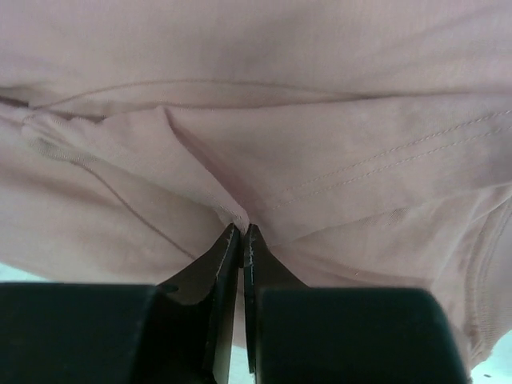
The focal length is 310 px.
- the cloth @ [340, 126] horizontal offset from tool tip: 43 mm right
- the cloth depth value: 136 mm
